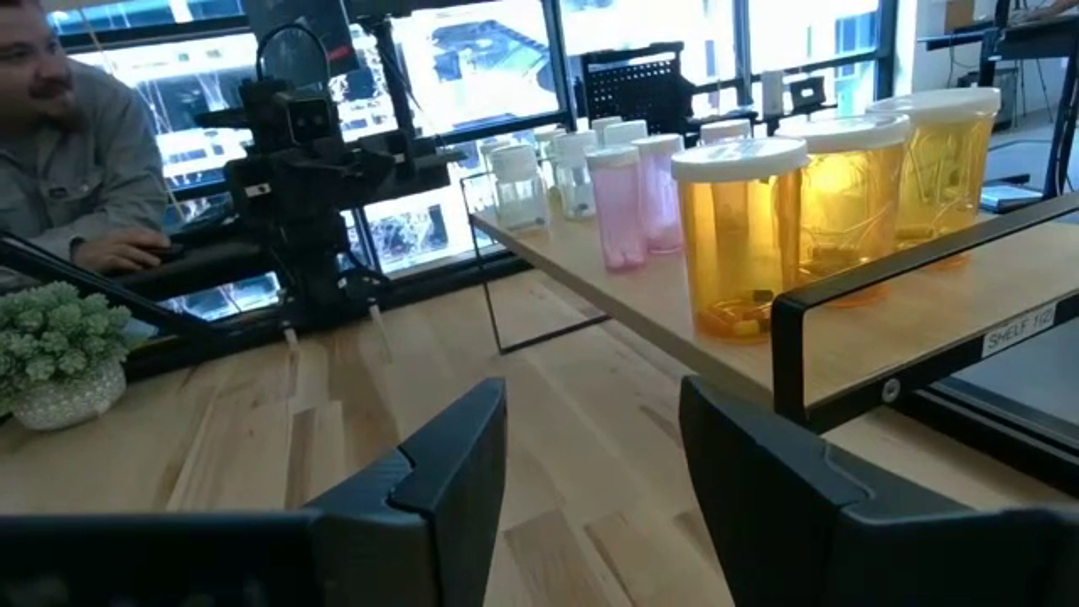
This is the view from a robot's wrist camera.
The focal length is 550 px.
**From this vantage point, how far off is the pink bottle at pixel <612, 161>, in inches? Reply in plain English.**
The camera sees the pink bottle at pixel <612, 161> at a depth of 10.5 in.

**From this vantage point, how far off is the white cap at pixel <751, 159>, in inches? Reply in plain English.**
The camera sees the white cap at pixel <751, 159> at a depth of 7.0 in.

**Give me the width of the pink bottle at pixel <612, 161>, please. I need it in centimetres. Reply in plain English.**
The true width of the pink bottle at pixel <612, 161> is 2.1 cm.

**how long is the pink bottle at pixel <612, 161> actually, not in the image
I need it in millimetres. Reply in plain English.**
The longest side of the pink bottle at pixel <612, 161> is approximately 64 mm.

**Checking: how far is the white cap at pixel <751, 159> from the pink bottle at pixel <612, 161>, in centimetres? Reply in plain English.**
The straight-line distance between the white cap at pixel <751, 159> and the pink bottle at pixel <612, 161> is 9.9 cm.

